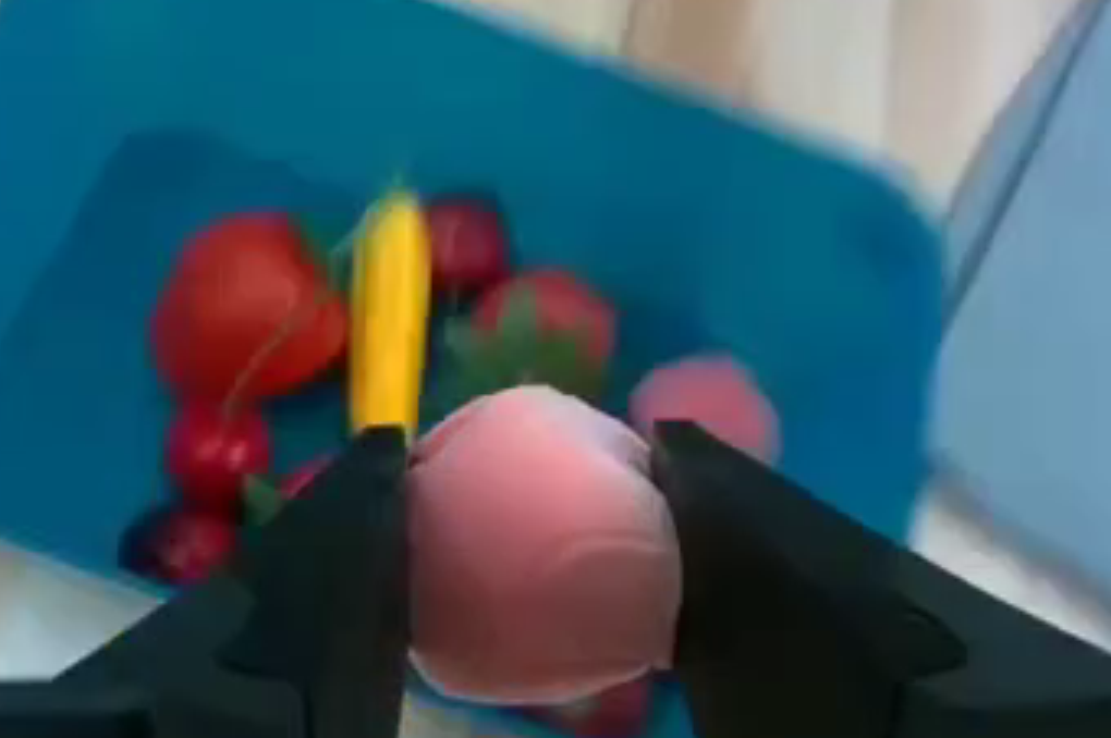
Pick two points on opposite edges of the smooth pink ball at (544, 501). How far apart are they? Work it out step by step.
True size ≈ 3.0 cm
Opposite edges: (544, 390), (544, 703)
Size in the image = 703 − 390 = 313 px
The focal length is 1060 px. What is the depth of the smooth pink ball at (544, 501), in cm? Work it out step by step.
Depth = focal length × true size ÷ size in the image = 1060 × 3.0 ÷ 313 = 10.2 cm
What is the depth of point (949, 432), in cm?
26.3
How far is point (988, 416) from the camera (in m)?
0.268
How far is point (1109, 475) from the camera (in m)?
0.267
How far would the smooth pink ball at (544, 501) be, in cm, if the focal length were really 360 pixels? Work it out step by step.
Depth = focal length × true size ÷ size in the image = 360 × 3.0 ÷ 313 = 3.5 cm
